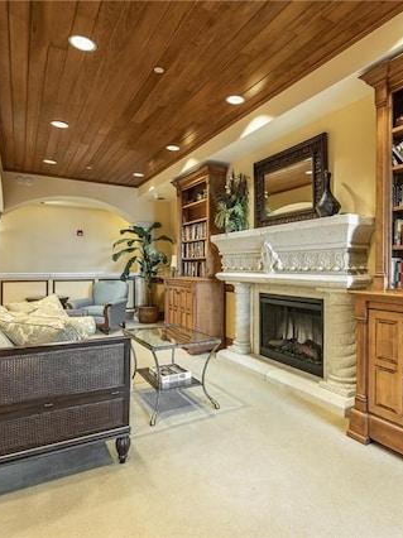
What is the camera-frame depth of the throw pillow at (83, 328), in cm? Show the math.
Opposite edges: (67, 322), (95, 322)
Real size parallel to the image plane ≈ 18.5 cm
Size in the image = 95 − 67 = 28 px
Focal length ≈ 360 px
Depth = focal length × real size / size in the image = 360 × 18.5 / 28 = 237.9 cm
